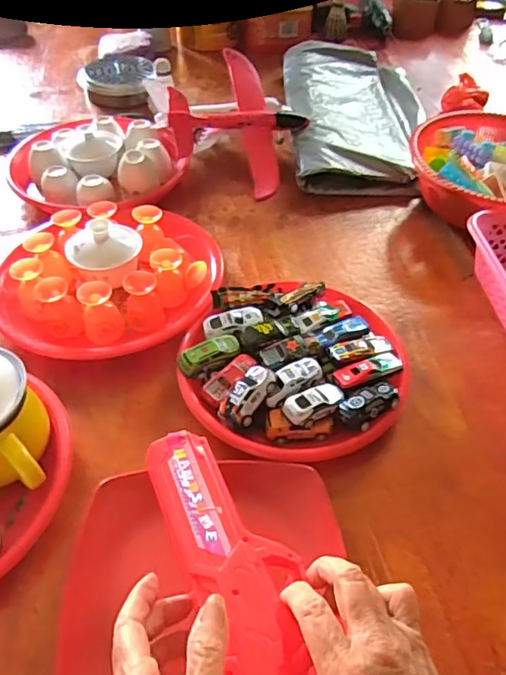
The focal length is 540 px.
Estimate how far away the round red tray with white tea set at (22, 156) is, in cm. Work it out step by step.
Opposite edges: (5, 178), (188, 163)
True span ≈ 26.5 cm
Apparent span = √((188 - 5)² + (178 - 163)²) = 184 px
Distance from the camera = focal length × true span / apparent span = 540 × 26.5 / 184 = 77.8 cm
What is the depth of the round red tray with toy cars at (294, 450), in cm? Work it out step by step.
Opposite edges: (176, 375), (410, 375)
True span ≈ 23.9 cm
Apparent span = 410 - 176 = 234 px
Distance from the camera = focal length × true span / apparent span = 540 × 23.9 / 234 = 55.2 cm
